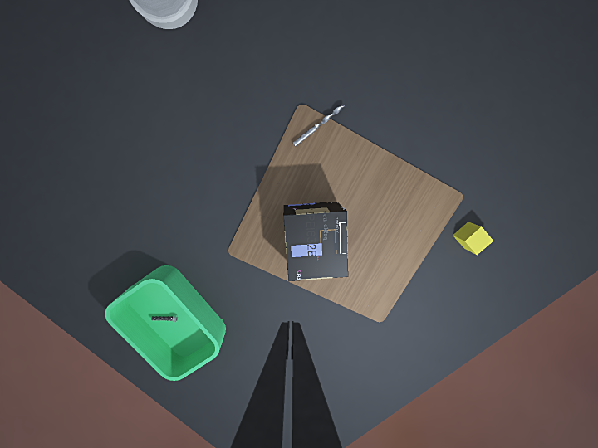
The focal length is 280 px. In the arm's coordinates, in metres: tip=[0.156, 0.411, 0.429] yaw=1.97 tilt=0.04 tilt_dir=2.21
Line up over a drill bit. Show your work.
Drill bit: at (316, 126)
Going straight down, the gripper lands at: (286, 197)
Gap right in the picture ~ 0.044 m
Gap up in the picture ~ 0.113 m
Picture right, in the arm's axes = (cos(yaw), sin(yaw)) = (cos(1.97), sin(1.97)) = (-0.389, 0.921)
Picture up, in the arm's axes = (-sin(yaw), cos(yaw)) = (-0.921, -0.389)
Move = gap right * picture right + gap up * picture up = 0.044 * (-0.389, 0.921) + 0.113 * (-0.921, -0.389) = (-0.121, -0.003) m
New position = tip + move = (0.156, 0.411) + (-0.121, -0.003) = (0.035, 0.408) m
Length of the move = sqrt((-0.121)**2 + (-0.003)**2) = 0.121 m
Lined up before the move (within 0.02 m)? 0.121 >= 0.02, so no
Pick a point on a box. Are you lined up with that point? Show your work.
Box: at (316, 241)
Going straight down, the gripper lands at: (286, 197)
Gap right in the picture ~ 0.043 m
Gap up in the picture ~ -0.049 m
Picture right, in the arm's axes = (cos(yaw), sin(yaw)) = (cos(1.97), sin(1.97)) = (-0.389, 0.921)
Picture up, in the arm's axes = (-sin(yaw), cos(yaw)) = (-0.921, -0.389)
Move = gap right * picture right + gap up * picture up = 0.043 * (-0.389, 0.921) + (-0.049) * (-0.921, -0.389) = (0.028, 0.059) m
New position = tip + move = (0.156, 0.411) + (0.028, 0.059) = (0.184, 0.470) m
Length of the move = sqrt(0.028**2 + 0.059**2) = 0.065 m
Lined up (within 0.02 m)? 0.065 >= 0.02, so no
